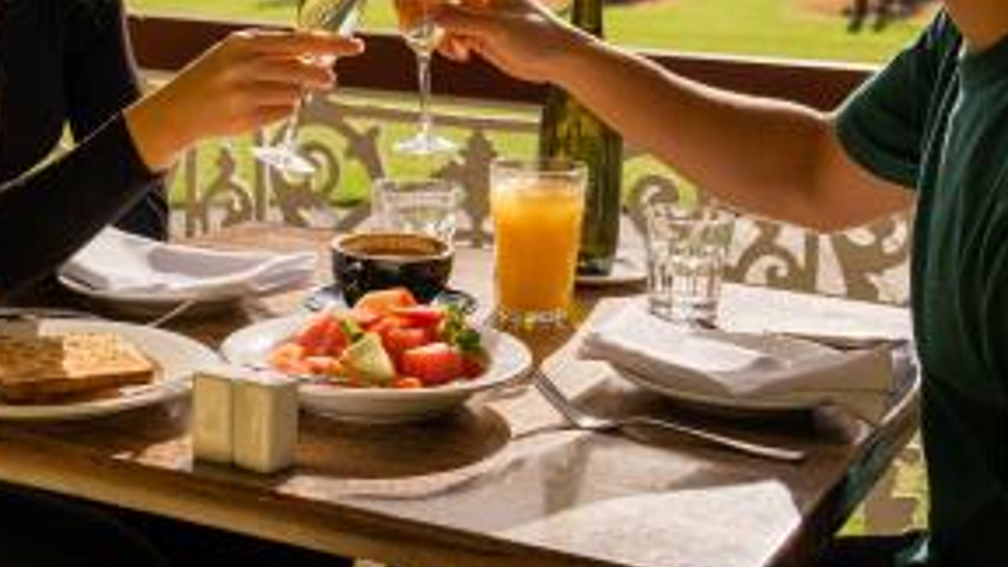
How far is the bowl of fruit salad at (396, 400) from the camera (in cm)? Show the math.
Edge pixels: (220, 353), (533, 363)
Real size ≈ 26.0 cm
Apparent size = sqrt((533 - 220)^2 + (363 - 353)^2) = 313 px
Focal length ≈ 1910 px
Distance = focal length * real size / apparent size = 1910 * 26.0 / 313 = 158.7 cm
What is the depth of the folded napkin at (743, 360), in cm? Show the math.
Edge pixels: (584, 346), (896, 385)
Real size ≈ 26.3 cm
Apparent size = sqrt((896 - 584)^2 + (385 - 346)^2) = 314 px
Distance = focal length * real size / apparent size = 1910 * 26.3 / 314 = 160.0 cm
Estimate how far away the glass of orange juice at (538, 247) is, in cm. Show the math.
Edge pixels: (538, 161), (526, 334)
Real size ≈ 16.5 cm
Apparent size = sqrt((538 - 526)^2 + (334 - 161)^2) = 173 px
Distance = focal length * real size / apparent size = 1910 * 16.5 / 173 = 182.2 cm
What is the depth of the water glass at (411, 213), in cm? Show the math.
Edge pixels: (369, 200), (461, 221)
Real size ≈ 9.4 cm
Apparent size = sqrt((461 - 369)^2 + (221 - 200)^2) = 94 px
Distance = focal length * real size / apparent size = 1910 * 9.4 / 94 = 191.0 cm
